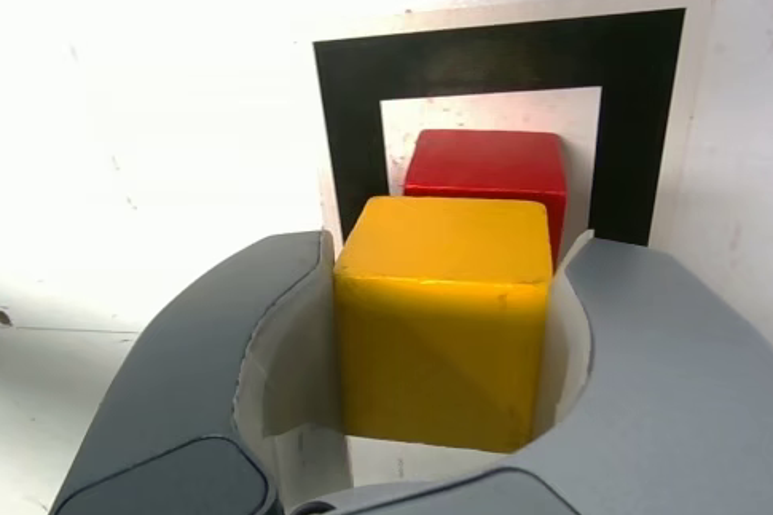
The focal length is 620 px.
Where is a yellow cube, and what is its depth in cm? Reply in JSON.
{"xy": [442, 279], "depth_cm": 10.7}
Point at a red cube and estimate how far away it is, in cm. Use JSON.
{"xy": [456, 163], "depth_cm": 16.4}
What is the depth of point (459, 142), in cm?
17.6
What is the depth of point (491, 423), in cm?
11.7
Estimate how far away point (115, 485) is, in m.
0.07
